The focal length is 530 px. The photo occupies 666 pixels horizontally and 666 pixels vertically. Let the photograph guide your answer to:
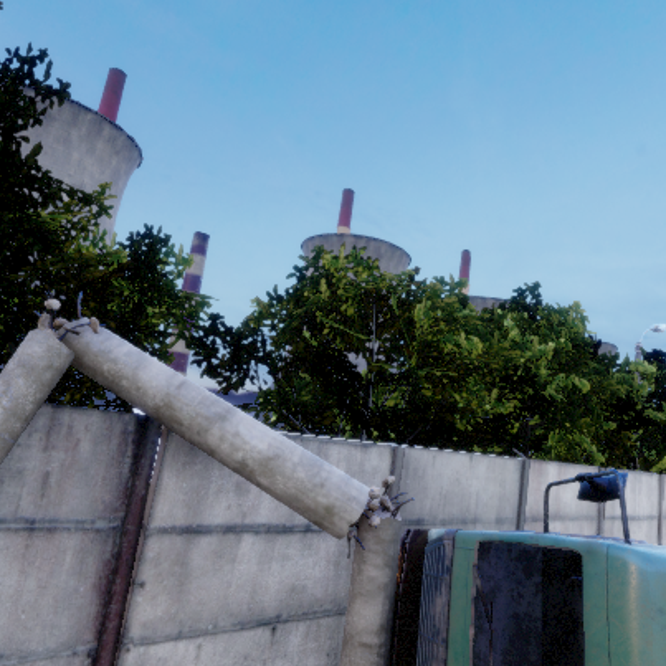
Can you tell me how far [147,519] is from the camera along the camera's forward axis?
187 inches

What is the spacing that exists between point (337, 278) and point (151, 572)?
19.0 ft

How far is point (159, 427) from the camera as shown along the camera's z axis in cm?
496

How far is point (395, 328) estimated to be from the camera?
401 inches

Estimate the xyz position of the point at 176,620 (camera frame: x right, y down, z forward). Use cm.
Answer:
(-136, 253, 485)

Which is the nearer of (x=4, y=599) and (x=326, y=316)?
(x=4, y=599)

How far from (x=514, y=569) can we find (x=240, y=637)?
2.88 metres

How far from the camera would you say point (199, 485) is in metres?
4.98

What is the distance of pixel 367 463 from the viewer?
6.16 meters

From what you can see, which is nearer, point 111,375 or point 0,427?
point 0,427

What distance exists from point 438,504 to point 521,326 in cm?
684

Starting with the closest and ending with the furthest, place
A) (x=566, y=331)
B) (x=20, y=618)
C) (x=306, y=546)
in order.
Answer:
1. (x=20, y=618)
2. (x=306, y=546)
3. (x=566, y=331)

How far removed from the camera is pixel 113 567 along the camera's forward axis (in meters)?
4.70

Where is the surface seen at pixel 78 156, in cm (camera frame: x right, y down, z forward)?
(-3508, -2471, 7667)

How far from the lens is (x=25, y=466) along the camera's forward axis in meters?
4.38

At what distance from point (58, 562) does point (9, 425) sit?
1242mm

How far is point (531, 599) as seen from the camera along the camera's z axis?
3.79 metres

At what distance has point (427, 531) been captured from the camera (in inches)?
197

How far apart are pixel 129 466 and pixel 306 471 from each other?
5.18ft

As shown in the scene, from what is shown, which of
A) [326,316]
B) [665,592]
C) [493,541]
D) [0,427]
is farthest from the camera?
[326,316]

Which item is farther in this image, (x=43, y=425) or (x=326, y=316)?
(x=326, y=316)

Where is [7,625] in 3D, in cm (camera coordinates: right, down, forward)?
(-242, 220, 425)

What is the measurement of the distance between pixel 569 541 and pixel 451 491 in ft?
13.1
